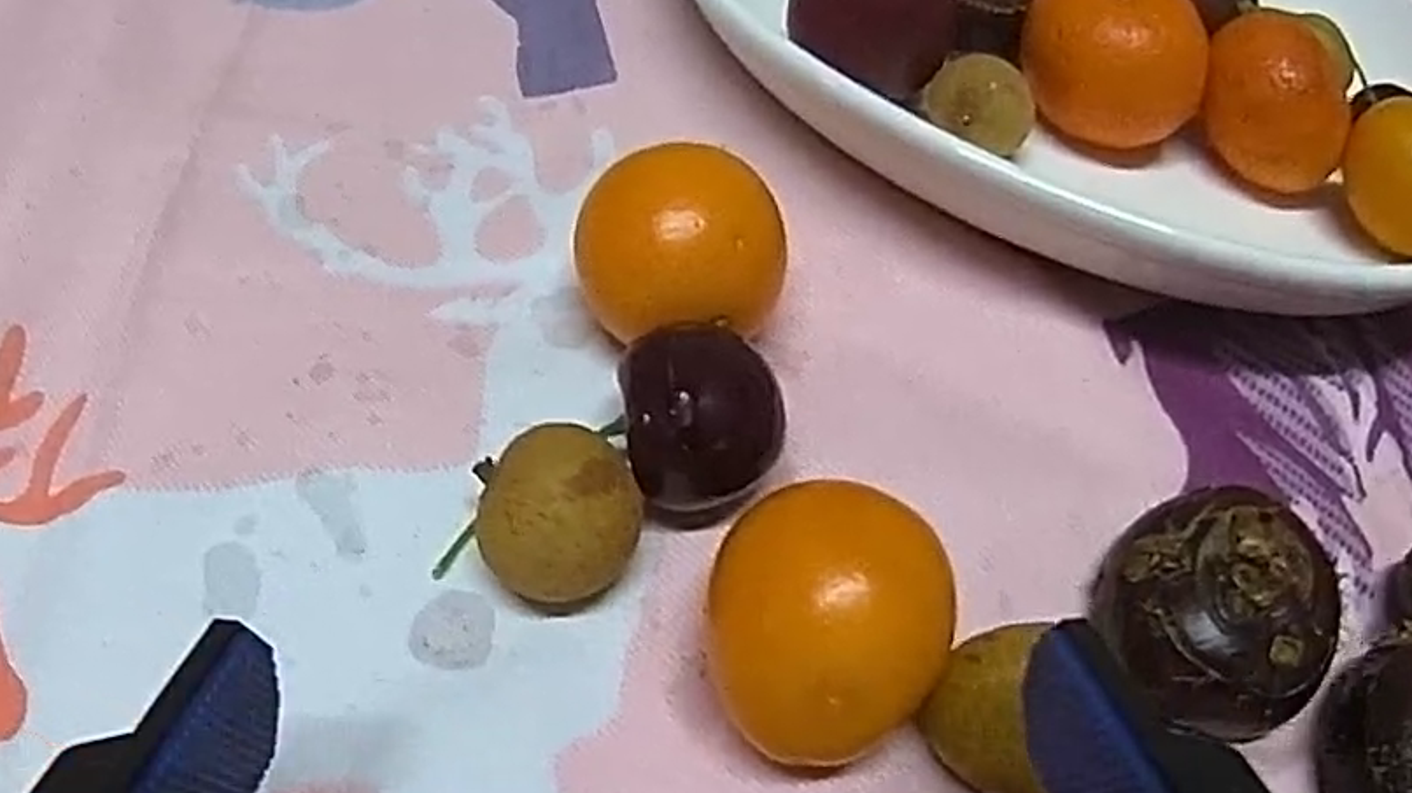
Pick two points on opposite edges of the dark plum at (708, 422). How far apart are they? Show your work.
Real size ≈ 2.5 cm
Endpoints: (623, 437), (784, 410)
Size in the image = √((784 - 623)² + (437 - 410)²) = 163 px
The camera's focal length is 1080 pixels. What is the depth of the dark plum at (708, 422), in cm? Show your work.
Depth = focal length × real size / size in the image = 1080 × 2.5 / 163 = 16.6 cm
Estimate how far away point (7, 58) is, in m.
0.245
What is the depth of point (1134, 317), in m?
0.206
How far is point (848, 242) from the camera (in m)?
0.215
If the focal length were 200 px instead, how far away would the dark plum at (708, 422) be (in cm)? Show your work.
Depth = focal length × real size / size in the image = 200 × 2.5 / 163 = 3.1 cm
